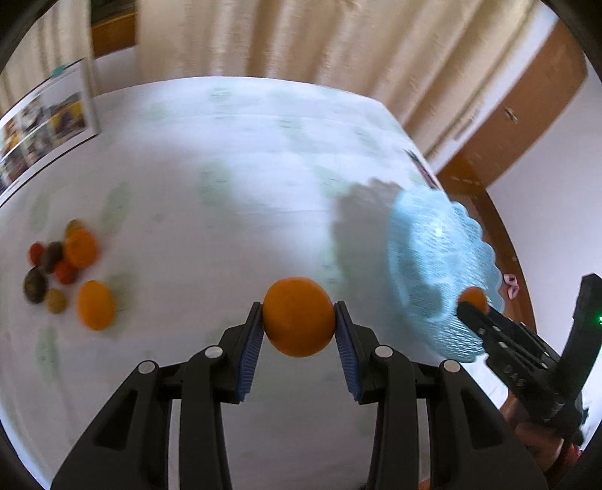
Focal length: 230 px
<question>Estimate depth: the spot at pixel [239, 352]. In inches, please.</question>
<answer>Somewhere near 3.1 inches.</answer>
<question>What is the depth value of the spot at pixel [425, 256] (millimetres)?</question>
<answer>Roughly 272 millimetres from the viewpoint.</answer>
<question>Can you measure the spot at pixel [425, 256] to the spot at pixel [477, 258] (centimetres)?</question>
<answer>That's roughly 9.4 centimetres.</answer>
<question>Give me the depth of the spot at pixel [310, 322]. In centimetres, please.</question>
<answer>10.4 centimetres from the camera.</answer>
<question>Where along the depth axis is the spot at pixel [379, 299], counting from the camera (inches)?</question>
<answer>Depth: 9.2 inches.</answer>
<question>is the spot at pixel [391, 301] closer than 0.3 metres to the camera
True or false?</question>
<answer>True</answer>
